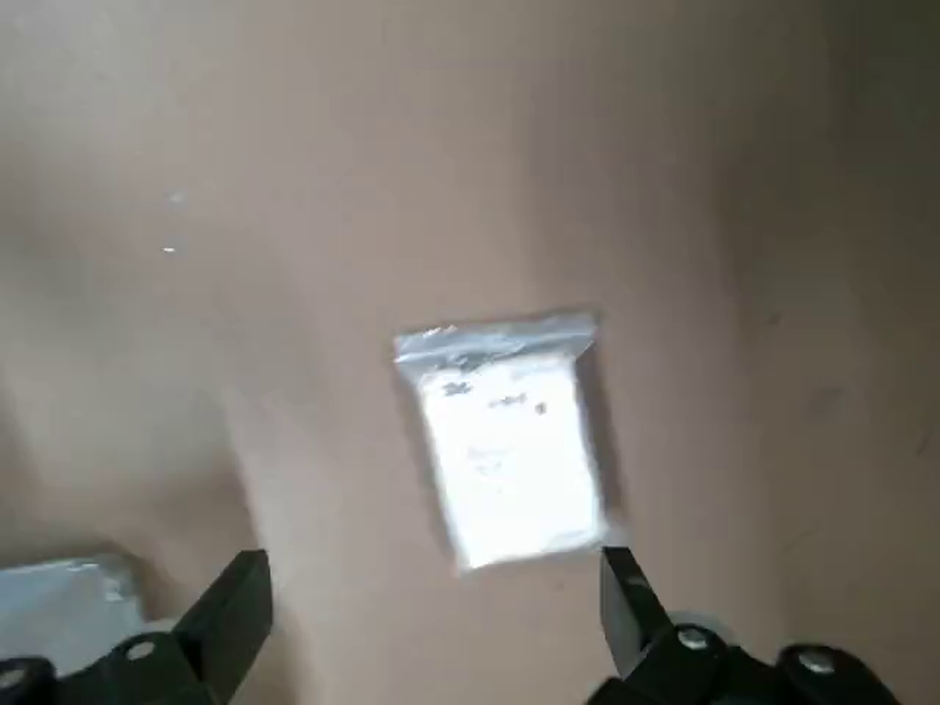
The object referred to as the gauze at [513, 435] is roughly 121 mm long.
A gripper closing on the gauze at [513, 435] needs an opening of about 82 mm.
